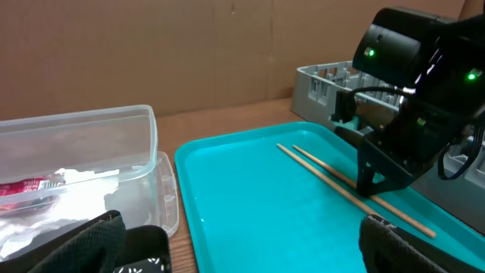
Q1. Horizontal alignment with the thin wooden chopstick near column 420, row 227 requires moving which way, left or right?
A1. Right

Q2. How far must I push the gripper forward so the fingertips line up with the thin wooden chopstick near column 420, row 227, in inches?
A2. 5.9 in

